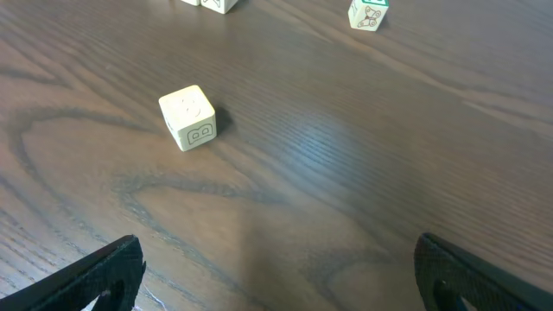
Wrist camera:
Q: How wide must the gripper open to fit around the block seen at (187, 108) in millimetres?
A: About 33 millimeters.
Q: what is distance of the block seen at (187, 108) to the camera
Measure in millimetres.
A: About 190 millimeters.
